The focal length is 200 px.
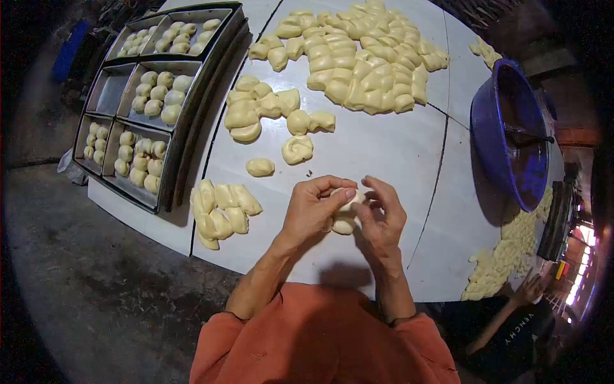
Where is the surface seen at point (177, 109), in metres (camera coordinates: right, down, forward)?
(-0.238, -0.154, 0.277)

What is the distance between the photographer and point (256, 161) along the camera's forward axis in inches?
13.85

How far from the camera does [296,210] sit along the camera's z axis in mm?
276

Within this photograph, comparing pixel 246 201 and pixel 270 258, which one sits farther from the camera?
pixel 246 201

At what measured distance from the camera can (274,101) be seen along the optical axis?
34.1cm

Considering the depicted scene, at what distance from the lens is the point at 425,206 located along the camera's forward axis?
391 millimetres

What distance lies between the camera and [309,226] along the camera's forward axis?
0.27m

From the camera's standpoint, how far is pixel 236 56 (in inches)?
13.37

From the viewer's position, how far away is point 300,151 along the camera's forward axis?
0.36m

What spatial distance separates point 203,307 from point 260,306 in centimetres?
47.9

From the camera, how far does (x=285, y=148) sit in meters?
0.36

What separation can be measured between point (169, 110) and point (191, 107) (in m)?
0.05

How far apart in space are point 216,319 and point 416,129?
55.3 centimetres

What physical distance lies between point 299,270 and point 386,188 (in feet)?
0.80

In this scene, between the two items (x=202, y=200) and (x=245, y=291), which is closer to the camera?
(x=245, y=291)

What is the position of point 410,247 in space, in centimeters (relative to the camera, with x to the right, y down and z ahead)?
(23.9, 12.5, 39.8)

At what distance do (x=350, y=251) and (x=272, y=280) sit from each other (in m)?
0.17

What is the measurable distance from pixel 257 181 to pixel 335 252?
0.21 meters

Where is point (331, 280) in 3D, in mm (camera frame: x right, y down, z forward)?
(51, 185, 389)

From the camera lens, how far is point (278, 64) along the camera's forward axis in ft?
1.10
